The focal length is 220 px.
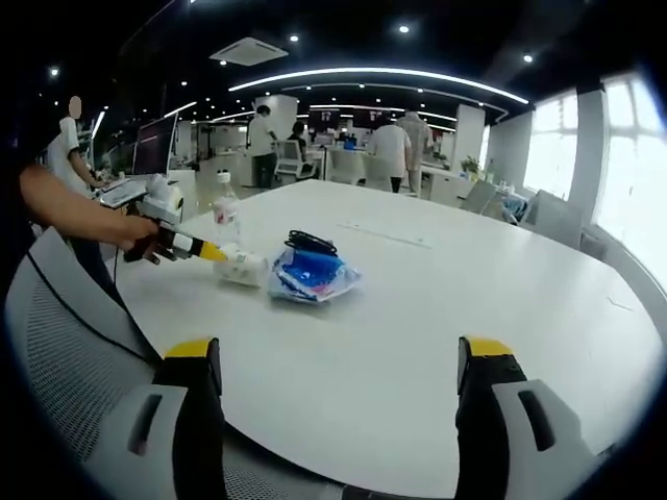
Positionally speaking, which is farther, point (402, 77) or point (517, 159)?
point (402, 77)

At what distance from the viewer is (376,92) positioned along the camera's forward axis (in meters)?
4.79

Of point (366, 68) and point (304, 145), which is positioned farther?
point (366, 68)

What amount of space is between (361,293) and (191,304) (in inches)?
11.84

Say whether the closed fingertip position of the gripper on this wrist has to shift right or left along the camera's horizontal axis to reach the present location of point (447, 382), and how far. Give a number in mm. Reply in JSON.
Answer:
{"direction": "right", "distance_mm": 129}

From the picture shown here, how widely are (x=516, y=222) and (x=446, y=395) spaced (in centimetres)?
227.5

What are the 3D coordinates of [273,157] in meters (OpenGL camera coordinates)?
(-1.109, 1.519, -3.480)

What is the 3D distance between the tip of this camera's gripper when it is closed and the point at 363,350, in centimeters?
16.7

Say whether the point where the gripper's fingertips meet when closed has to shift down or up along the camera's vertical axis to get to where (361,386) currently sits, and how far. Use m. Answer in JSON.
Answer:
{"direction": "down", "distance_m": 0.110}

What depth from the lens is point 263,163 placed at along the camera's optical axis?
3.67 meters

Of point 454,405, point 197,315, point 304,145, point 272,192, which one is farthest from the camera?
point 304,145

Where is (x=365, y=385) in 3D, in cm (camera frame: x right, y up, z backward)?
(3.2, -16.5, -22.0)

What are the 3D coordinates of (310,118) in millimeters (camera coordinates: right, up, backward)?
(-489, 2244, -3394)

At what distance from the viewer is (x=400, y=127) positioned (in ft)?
7.94

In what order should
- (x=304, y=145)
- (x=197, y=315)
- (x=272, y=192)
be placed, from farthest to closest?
1. (x=304, y=145)
2. (x=272, y=192)
3. (x=197, y=315)

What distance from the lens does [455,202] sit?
2820 millimetres

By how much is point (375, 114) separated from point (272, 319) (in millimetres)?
3360

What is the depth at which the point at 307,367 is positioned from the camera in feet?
0.79

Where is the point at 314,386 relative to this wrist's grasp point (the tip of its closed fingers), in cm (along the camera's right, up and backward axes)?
(-3.9, -10.8, -8.8)

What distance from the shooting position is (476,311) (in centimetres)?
33.9

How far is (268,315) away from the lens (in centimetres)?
31.5

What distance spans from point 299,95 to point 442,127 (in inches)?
158.48

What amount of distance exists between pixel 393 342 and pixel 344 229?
1.320 ft

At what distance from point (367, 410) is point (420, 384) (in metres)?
0.08

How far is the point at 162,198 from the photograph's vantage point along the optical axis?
0.27 m

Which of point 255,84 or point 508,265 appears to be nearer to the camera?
point 508,265

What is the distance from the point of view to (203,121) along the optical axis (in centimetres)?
467.2
